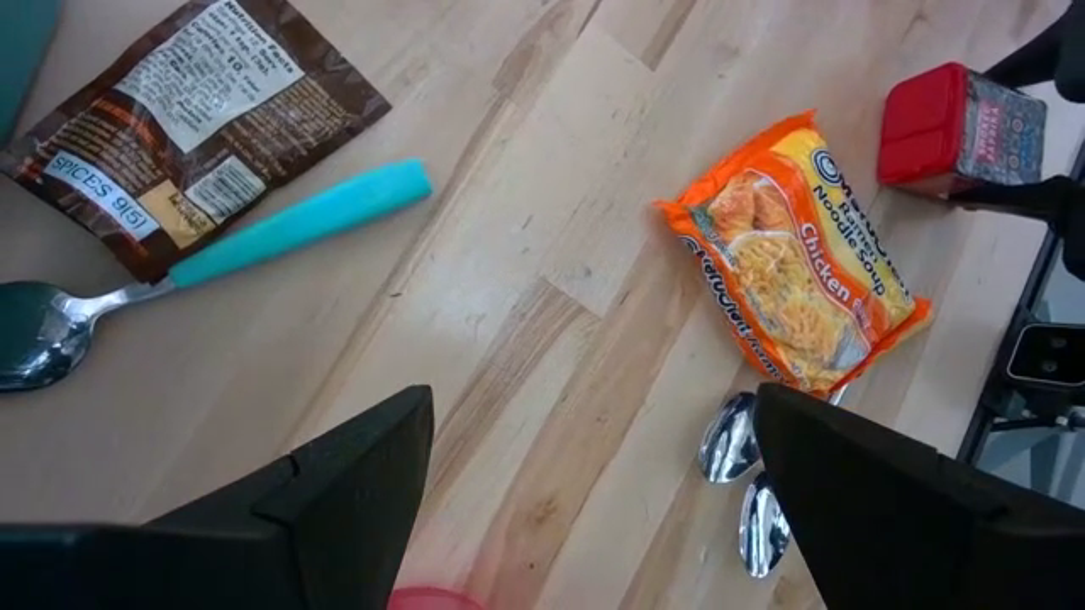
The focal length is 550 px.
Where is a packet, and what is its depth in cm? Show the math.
Location: (231, 99)
Endpoints: (76, 219), (318, 33)
Apparent span = sqrt((318 - 76)^2 + (219 - 33)^2) = 305 px
Real span ≈ 12.0 cm
Depth = focal length * real span / apparent span = 550 * 12.0 / 305 = 21.6 cm
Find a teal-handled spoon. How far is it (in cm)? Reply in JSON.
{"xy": [46, 319], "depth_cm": 19.6}
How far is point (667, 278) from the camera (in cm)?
29.4
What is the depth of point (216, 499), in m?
0.063
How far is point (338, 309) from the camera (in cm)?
23.9
